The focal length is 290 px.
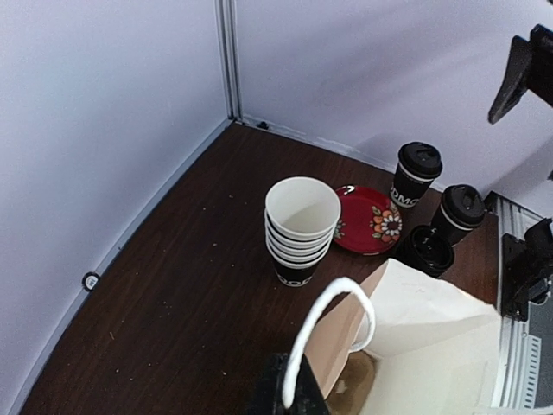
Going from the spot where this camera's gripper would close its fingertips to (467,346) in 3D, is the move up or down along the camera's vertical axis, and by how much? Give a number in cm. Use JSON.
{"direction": "down", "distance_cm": 5.4}

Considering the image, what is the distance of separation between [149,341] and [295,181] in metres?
0.337

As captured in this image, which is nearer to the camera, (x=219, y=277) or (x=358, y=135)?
(x=219, y=277)

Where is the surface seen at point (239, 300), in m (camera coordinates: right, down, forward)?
(-0.071, 0.135, 0.451)

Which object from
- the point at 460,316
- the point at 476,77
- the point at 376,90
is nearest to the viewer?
the point at 460,316

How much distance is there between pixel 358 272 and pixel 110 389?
1.507ft

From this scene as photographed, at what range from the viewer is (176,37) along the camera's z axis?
46.5cm

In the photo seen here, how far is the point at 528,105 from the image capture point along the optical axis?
1.354 feet

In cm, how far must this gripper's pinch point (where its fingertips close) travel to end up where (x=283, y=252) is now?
26.8

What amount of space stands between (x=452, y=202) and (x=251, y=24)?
548 millimetres

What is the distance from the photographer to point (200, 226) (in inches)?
20.97

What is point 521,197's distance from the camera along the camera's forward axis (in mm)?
566

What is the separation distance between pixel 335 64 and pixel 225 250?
17.39 inches

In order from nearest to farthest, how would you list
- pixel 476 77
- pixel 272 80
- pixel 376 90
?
pixel 476 77, pixel 376 90, pixel 272 80

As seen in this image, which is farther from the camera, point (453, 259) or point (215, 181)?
point (215, 181)

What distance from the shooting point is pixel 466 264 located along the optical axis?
0.490m

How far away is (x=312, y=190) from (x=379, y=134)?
0.367 meters

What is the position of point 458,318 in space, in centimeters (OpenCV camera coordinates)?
(13.9, 8.1, 19.4)

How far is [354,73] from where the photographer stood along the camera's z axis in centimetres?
55.5

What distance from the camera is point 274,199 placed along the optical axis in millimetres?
357

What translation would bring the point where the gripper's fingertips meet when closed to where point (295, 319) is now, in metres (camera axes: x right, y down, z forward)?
(0.017, 0.108, 0.342)

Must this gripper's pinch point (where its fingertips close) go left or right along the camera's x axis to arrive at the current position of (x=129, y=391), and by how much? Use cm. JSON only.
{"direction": "left", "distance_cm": 24.0}

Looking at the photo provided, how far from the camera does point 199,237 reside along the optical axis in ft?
1.702

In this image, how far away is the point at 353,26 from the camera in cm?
47.5

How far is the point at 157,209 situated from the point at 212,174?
0.459ft

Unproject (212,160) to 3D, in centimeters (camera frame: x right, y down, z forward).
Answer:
(-16.1, -12.7, 63.8)

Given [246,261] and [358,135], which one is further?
[358,135]
